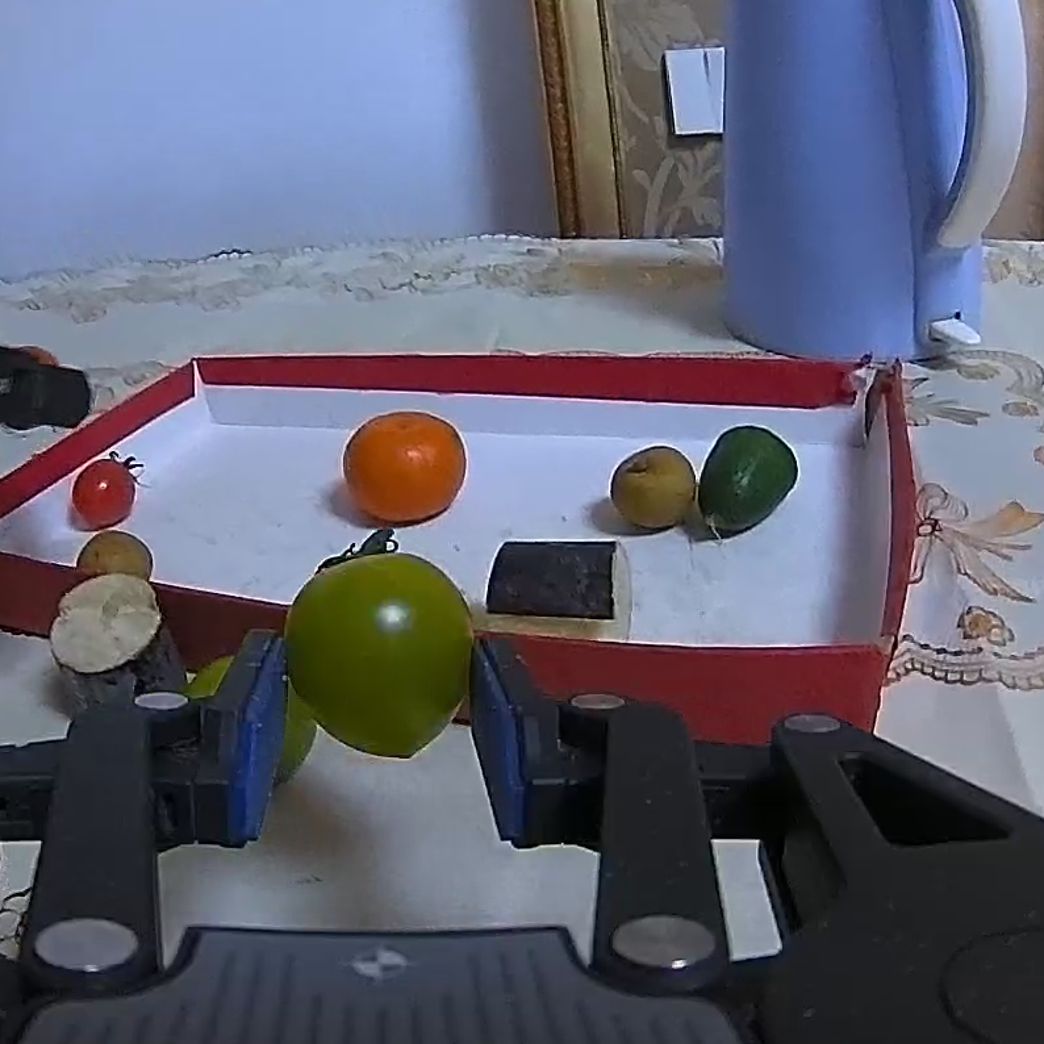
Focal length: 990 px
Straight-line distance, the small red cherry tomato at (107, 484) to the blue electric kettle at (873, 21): four hundred five millimetres.
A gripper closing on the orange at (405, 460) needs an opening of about forty-four millimetres.
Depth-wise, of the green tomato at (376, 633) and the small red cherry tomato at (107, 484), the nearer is the green tomato.
